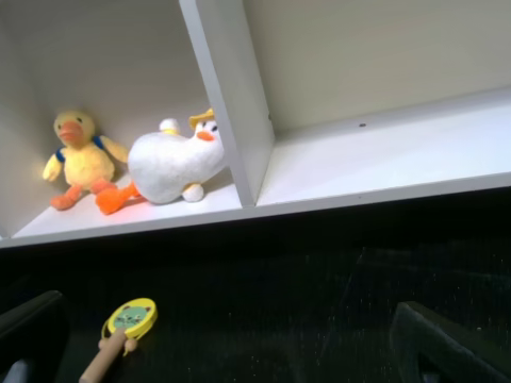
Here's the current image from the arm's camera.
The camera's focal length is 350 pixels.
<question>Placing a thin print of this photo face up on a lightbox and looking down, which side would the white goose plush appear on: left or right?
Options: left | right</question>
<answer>left</answer>
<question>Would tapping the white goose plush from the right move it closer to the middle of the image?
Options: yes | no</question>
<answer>no</answer>
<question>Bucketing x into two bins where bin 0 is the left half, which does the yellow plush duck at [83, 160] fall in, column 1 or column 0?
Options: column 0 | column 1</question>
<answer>column 0</answer>
